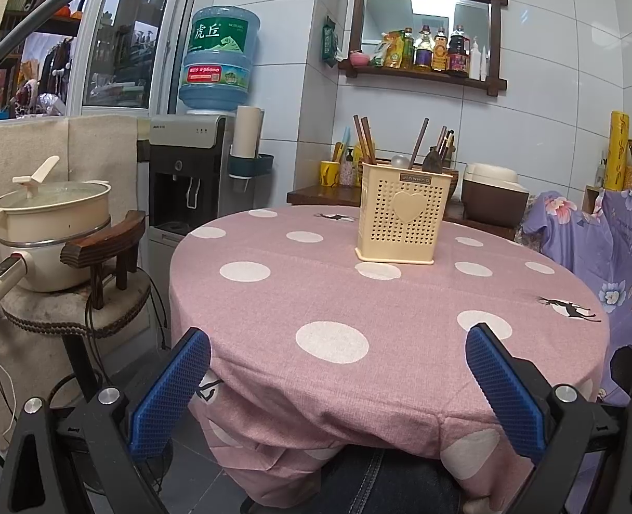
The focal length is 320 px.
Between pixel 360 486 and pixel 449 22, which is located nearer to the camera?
pixel 360 486

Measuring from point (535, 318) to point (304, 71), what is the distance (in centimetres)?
108.6

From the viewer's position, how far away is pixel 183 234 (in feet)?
3.507

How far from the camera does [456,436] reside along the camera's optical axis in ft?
0.685

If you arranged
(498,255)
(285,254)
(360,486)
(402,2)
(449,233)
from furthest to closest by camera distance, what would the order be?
(402,2), (449,233), (498,255), (285,254), (360,486)

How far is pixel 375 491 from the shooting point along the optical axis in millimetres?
224

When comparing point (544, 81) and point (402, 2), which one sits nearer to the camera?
point (544, 81)

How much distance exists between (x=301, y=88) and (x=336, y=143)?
45.5 centimetres

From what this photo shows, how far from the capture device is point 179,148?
96.5 cm

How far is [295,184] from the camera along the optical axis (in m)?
1.197

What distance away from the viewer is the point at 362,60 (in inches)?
48.32

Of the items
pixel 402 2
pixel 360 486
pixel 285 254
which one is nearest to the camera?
pixel 360 486

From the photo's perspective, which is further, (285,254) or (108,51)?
(108,51)

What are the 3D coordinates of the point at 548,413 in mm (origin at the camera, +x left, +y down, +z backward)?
(-58, 42, -58)

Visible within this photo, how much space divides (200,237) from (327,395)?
42.4 centimetres

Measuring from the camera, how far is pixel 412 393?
9.29 inches

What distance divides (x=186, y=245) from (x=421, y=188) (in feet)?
1.314

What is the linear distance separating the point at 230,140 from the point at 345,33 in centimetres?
87.4

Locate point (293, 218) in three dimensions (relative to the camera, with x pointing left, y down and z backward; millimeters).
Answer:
(53, -91, -760)

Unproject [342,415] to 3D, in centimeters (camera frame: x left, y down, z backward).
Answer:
(-1.8, 12.2, -22.3)

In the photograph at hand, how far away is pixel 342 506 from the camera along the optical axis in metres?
0.213

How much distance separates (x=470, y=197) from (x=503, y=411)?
991mm

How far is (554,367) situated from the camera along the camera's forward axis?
0.252m
